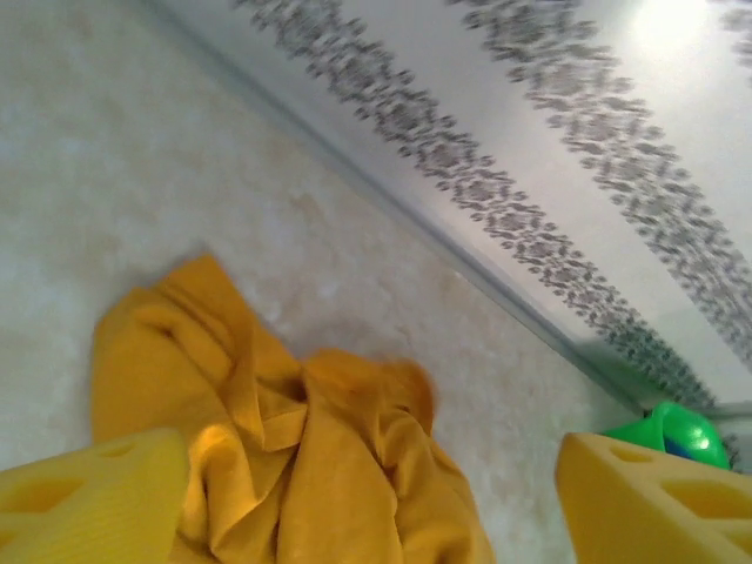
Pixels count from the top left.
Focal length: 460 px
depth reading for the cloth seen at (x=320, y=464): 31 centimetres
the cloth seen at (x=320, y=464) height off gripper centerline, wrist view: down by 17 centimetres
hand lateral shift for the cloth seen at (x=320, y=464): left by 3 centimetres
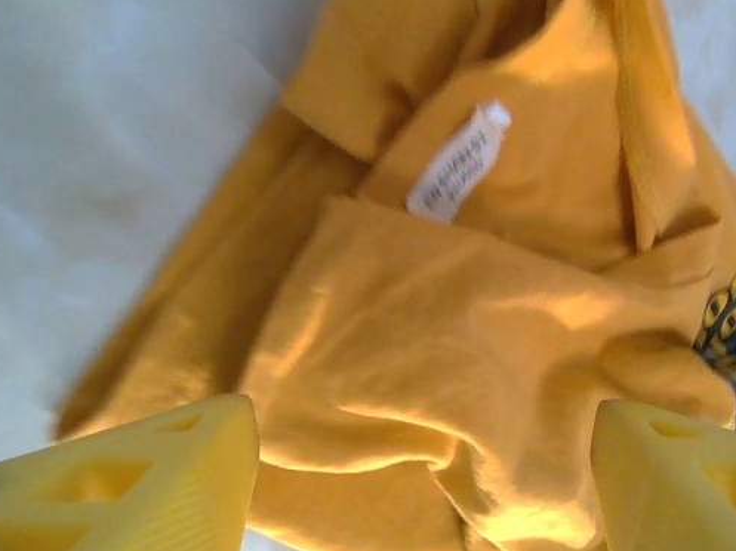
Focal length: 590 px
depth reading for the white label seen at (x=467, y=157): 18 centimetres
